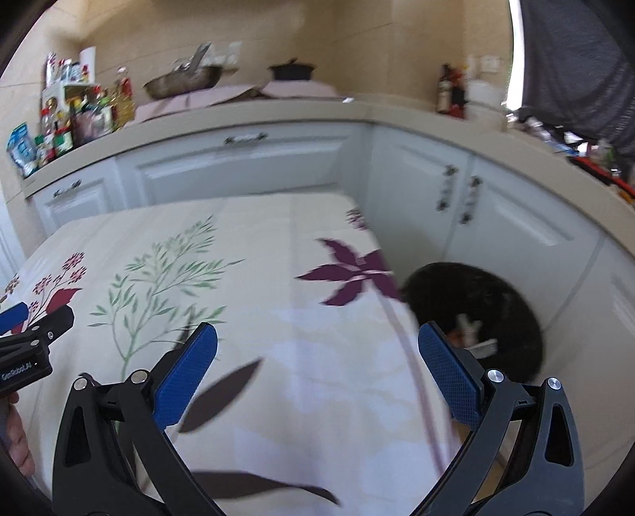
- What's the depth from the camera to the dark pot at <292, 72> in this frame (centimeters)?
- 73.1 cm
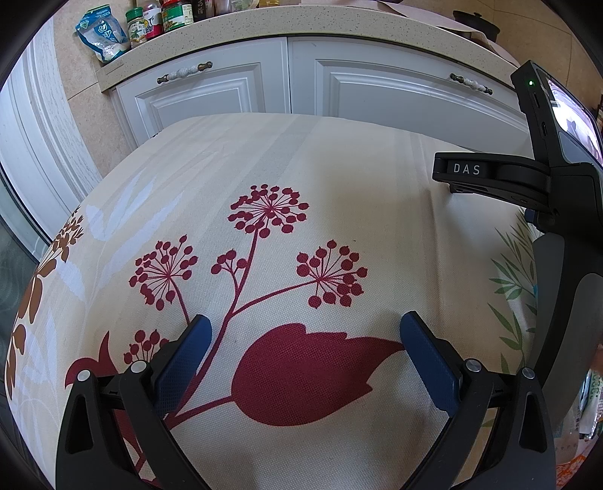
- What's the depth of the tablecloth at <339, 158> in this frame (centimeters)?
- 19.7 cm
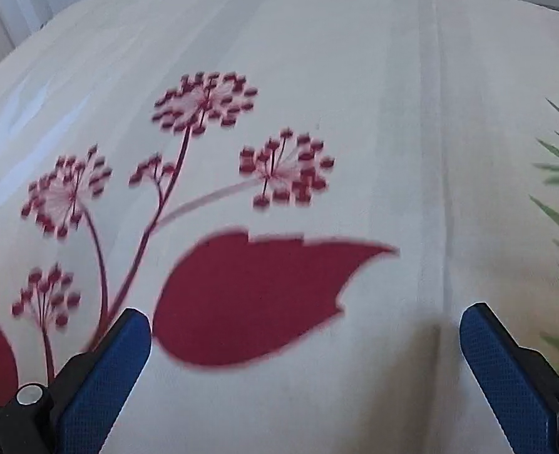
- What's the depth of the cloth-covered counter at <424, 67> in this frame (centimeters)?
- 18.7 cm
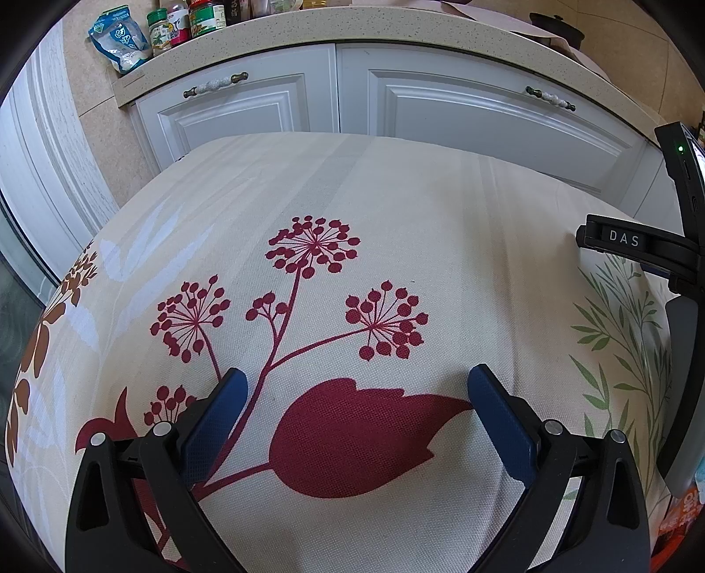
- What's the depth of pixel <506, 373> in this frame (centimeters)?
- 10.7 cm
